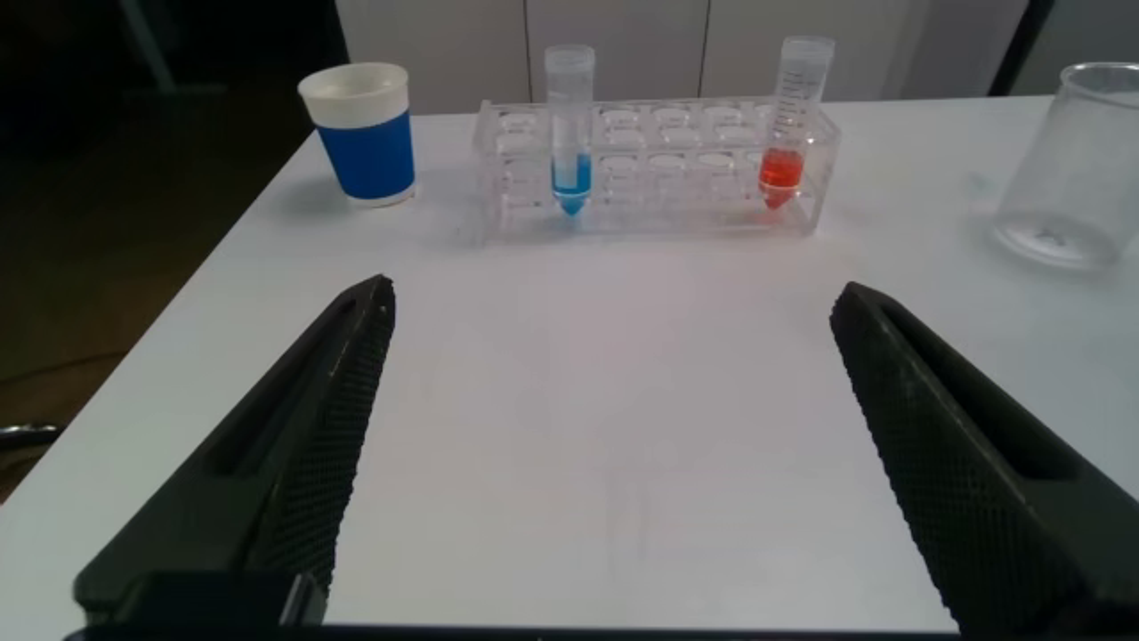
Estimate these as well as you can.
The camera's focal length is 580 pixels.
[request] What's the physical length of the blue paper cup located at column 369, row 114 (millimeters)? No need to be exact. Tell me briefly.
[reply] Approximately 110 millimeters.
[request] Does the width of the blue paper cup located at column 369, row 114 exceed 100 millimeters? Write 1 for yes and 0 for no.
[reply] 0
[request] How far does the camera sit from the blue paper cup located at column 369, row 114 (millimeters)? No need to be exact. Answer in a sentence.
[reply] It's 406 millimeters away.
